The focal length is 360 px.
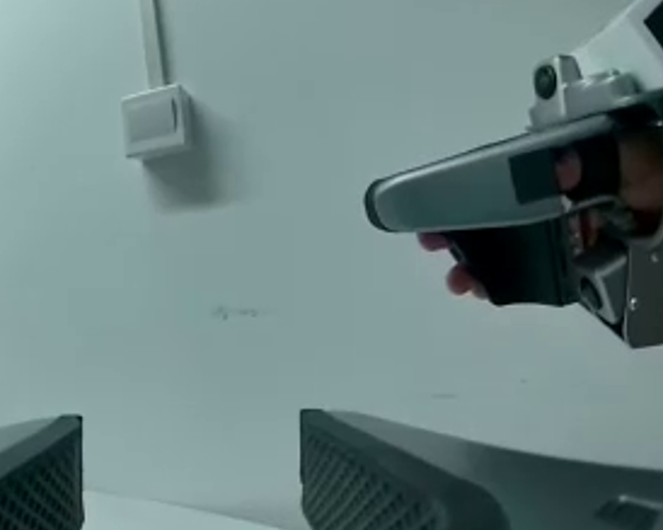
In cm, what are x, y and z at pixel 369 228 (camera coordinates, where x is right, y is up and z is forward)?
(4.7, 4.5, 47.2)

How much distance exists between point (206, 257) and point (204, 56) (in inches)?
11.25

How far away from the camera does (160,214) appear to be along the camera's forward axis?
458 mm

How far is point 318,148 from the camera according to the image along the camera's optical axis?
1.514ft

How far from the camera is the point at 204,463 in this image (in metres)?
0.49

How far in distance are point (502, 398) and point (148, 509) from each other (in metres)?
0.54

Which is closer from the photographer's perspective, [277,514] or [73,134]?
[73,134]

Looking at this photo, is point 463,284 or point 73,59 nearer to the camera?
point 463,284

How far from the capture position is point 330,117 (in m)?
0.46

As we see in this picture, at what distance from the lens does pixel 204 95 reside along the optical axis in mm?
448

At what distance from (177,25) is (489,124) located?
0.45 metres

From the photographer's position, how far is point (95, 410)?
1.565 ft

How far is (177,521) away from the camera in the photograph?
1.514ft

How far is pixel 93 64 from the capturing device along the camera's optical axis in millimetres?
433

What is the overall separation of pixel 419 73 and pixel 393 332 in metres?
0.33

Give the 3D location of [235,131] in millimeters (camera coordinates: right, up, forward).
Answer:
(-119, 178, 454)

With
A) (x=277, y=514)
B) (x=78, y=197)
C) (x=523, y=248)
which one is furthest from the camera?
(x=277, y=514)

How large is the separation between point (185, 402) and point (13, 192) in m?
0.46

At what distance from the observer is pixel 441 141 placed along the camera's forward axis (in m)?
0.47

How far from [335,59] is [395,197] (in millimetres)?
374

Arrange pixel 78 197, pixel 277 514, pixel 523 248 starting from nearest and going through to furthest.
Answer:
pixel 523 248 < pixel 78 197 < pixel 277 514

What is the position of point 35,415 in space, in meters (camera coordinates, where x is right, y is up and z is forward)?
(-0.496, -0.282, 0.475)

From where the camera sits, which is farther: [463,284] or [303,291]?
[303,291]
